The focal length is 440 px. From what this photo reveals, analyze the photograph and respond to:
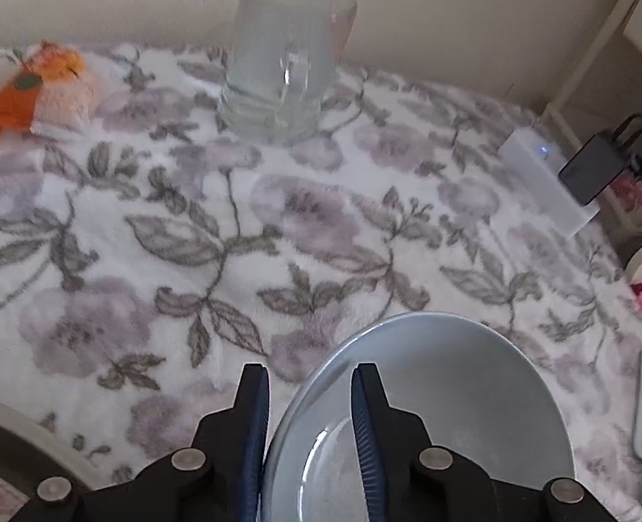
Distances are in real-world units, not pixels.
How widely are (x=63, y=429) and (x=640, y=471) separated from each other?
15.94 inches

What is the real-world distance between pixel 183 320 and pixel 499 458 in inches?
6.78

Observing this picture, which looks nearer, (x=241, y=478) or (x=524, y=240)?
(x=241, y=478)

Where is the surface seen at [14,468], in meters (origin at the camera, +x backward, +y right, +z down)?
(-0.119, -0.112, 0.077)

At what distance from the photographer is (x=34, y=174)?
0.792 feet

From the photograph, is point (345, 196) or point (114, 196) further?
point (345, 196)

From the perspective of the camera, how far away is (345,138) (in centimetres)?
35.0

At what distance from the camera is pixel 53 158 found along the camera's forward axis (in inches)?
10.02

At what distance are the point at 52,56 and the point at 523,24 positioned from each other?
503mm

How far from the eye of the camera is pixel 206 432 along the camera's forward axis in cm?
8.6

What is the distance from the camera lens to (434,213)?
1.092 feet

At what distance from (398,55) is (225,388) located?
16.20 inches

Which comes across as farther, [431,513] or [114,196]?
[114,196]

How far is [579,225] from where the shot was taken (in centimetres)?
36.6

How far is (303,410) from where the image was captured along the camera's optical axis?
10.6 centimetres

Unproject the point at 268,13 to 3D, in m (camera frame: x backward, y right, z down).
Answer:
(-0.241, -0.031, -0.154)

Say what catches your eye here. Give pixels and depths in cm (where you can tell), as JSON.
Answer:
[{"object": "glass mug", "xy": [281, 60]}, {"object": "pale blue-grey bowl", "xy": [450, 403], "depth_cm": 13.3}]

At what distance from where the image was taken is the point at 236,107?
310 millimetres
